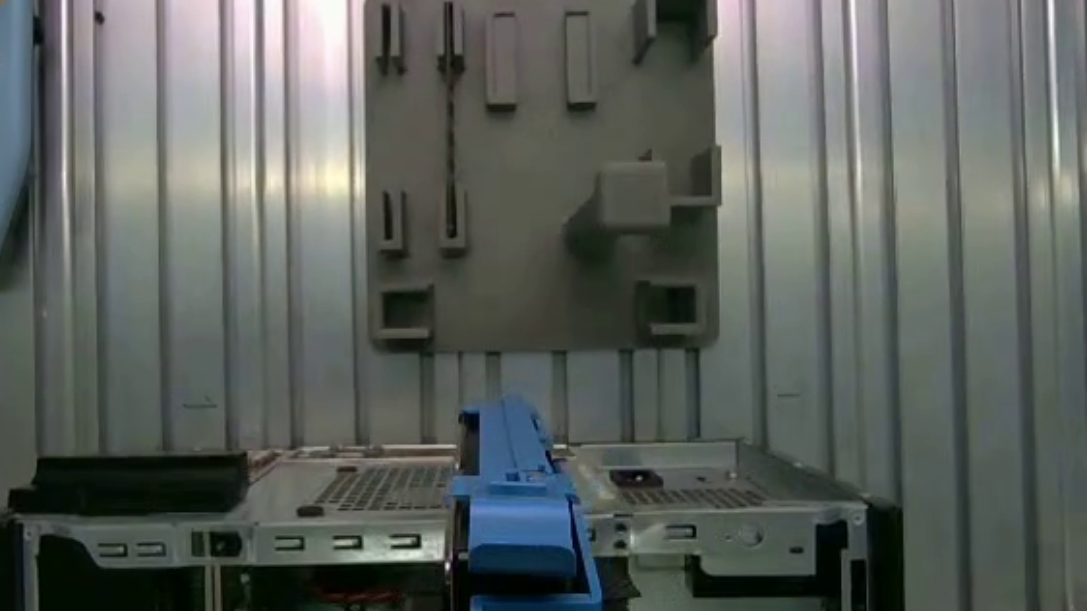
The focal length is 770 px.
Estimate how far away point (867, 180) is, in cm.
45.6
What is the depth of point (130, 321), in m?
0.468
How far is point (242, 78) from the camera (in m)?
0.468
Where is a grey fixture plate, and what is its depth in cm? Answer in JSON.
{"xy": [581, 93], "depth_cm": 44.4}
